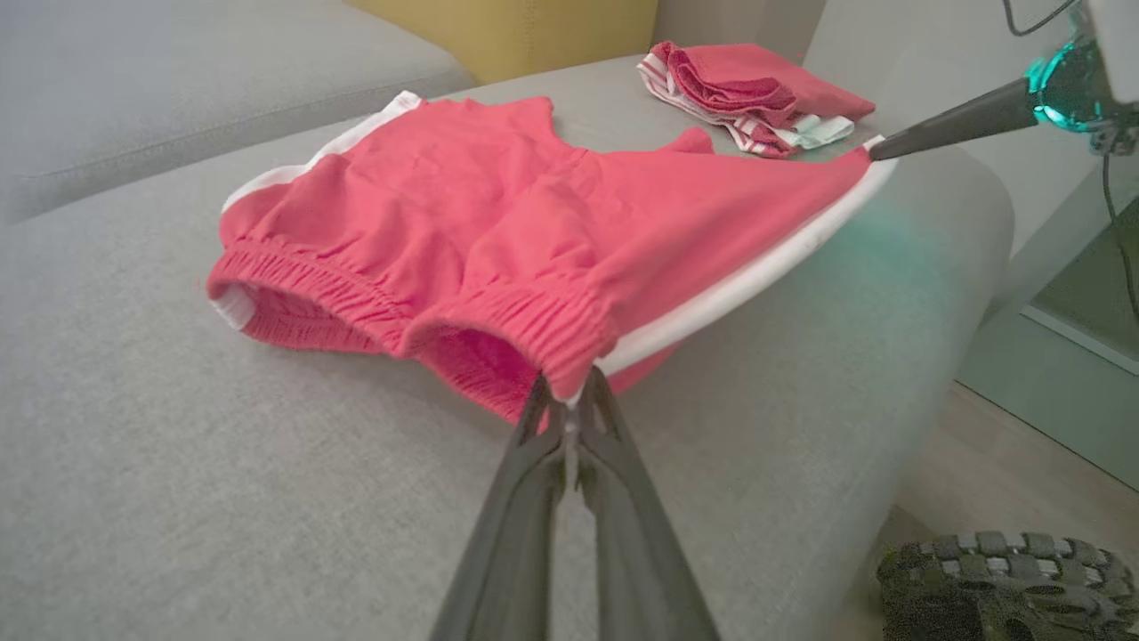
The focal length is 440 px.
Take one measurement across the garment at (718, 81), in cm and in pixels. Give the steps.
Actual size: about 18.9 cm
Endpoints: (653, 48), (834, 140)
Size in the image = sqrt((834 - 653)^2 + (140 - 48)^2) = 203 px
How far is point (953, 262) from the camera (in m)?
0.325
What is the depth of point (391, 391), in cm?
18.7
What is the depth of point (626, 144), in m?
0.348
